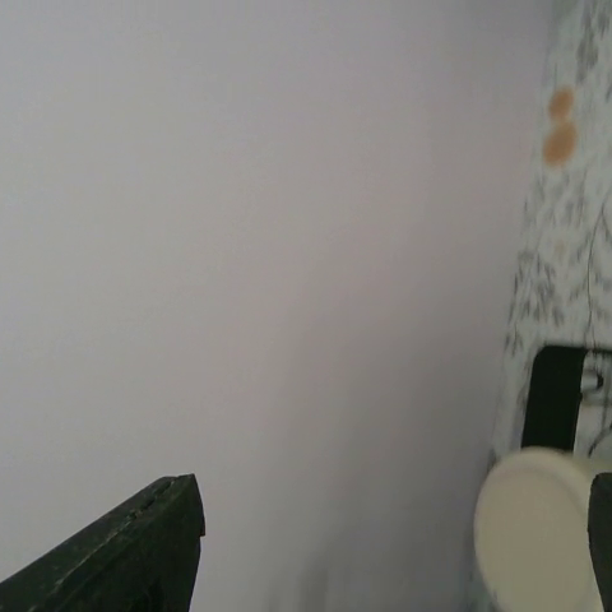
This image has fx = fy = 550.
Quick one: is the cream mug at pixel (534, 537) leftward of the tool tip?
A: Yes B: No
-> B: No
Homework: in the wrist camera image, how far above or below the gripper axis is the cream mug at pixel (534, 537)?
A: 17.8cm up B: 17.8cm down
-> B: 17.8cm down
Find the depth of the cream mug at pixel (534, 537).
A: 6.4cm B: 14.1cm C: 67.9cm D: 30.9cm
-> D: 30.9cm
